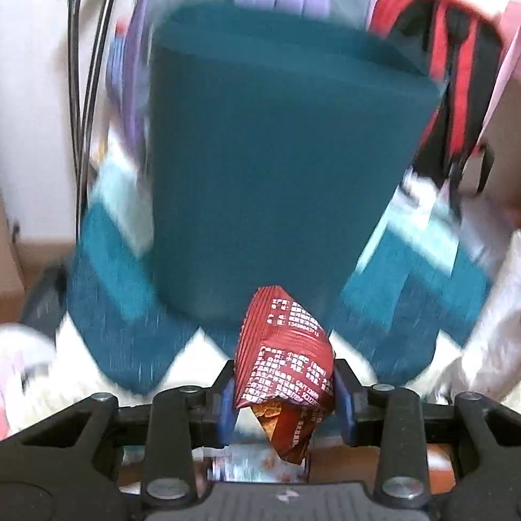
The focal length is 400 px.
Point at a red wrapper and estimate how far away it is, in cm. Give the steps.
Location: (283, 363)
Edges: (235, 375), (332, 375)
Span in pixels = 332 − 235 = 97 px
Real span ≈ 3.2 cm
Depth = focal length × real span ÷ span in pixels = 400 × 3.2 ÷ 97 = 13.2 cm
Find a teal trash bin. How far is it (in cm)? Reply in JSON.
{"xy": [285, 126], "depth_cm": 24.7}
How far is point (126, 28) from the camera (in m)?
0.464
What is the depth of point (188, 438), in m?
0.075
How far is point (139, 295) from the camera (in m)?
0.431
